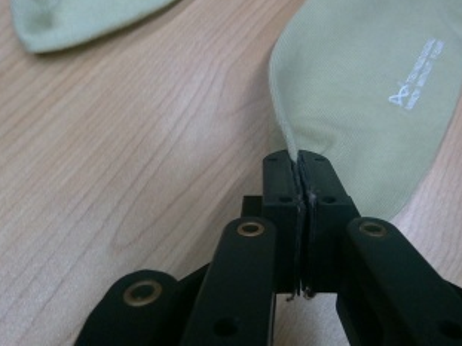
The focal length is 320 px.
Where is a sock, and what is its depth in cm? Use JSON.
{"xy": [370, 52], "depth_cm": 13.3}
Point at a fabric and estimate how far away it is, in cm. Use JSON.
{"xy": [63, 17], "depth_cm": 12.9}
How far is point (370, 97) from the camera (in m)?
0.120
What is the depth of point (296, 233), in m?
0.078
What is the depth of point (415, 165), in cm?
11.1
